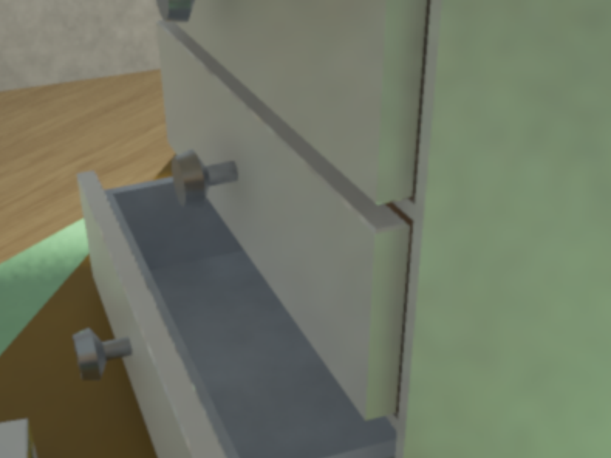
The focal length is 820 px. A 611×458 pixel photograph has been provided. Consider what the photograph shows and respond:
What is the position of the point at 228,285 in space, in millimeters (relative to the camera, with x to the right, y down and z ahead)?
(-51, 37, 535)

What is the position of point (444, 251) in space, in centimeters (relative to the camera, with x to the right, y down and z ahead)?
(4.2, 0.7, 26.3)

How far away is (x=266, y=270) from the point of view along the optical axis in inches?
14.77

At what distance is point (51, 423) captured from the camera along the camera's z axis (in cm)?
42.8

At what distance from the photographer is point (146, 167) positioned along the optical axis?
218.0 centimetres

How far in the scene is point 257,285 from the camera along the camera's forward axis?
1.755 ft

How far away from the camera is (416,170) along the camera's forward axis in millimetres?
258

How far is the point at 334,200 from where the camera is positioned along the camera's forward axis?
28.5cm

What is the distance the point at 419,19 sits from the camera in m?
0.233

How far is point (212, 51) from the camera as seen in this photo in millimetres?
388

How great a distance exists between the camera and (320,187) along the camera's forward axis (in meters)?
0.294

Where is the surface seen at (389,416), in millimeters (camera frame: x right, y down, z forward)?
(31, 70, 308)
